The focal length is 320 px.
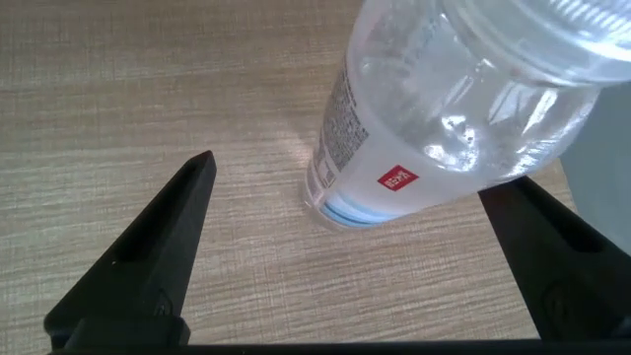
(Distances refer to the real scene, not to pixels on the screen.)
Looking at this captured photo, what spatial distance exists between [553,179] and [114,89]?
355 mm

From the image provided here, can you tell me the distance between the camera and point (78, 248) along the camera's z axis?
0.211 m

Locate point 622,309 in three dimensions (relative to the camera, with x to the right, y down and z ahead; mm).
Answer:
(60, 26, 63)

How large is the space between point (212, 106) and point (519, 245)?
0.729ft

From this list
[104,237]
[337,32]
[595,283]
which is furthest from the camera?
[337,32]

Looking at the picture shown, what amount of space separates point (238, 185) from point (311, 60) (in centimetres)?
12.3

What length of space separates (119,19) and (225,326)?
25.5 cm

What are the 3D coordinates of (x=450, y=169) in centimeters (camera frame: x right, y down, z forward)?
(3.4, -0.2, 8.0)

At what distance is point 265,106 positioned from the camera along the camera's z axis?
0.255 metres

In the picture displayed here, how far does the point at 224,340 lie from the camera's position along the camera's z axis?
0.203m

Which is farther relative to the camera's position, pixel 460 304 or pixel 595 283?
pixel 460 304

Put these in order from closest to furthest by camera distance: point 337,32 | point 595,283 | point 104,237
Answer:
point 595,283 < point 104,237 < point 337,32

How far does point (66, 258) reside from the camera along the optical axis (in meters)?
0.208

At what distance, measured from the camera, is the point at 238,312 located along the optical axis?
215 mm

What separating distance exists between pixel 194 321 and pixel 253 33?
0.228 meters

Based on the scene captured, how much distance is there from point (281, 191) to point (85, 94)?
16.5 centimetres

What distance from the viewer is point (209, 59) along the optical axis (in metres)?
0.261

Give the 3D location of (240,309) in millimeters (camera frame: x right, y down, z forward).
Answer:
(-50, 89, 215)

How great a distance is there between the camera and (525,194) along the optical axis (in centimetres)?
9.2

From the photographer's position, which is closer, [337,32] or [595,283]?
[595,283]

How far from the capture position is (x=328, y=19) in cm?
28.8

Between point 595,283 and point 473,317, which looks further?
point 473,317

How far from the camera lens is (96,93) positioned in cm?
24.1
